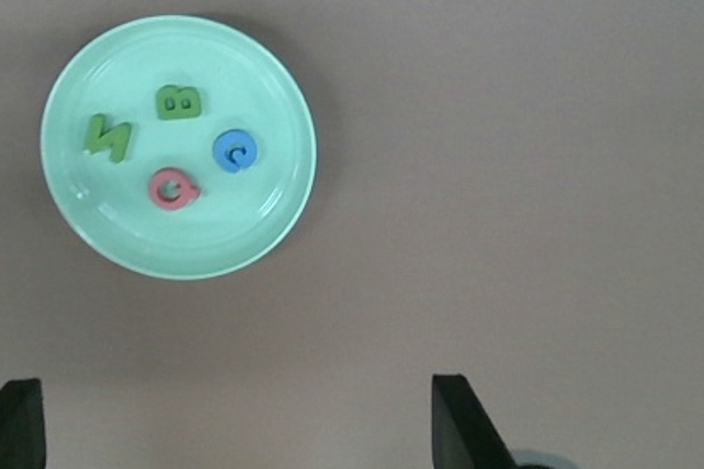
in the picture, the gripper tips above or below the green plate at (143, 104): below
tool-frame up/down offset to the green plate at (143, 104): 0.055 m up
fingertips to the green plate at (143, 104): 0.347 m
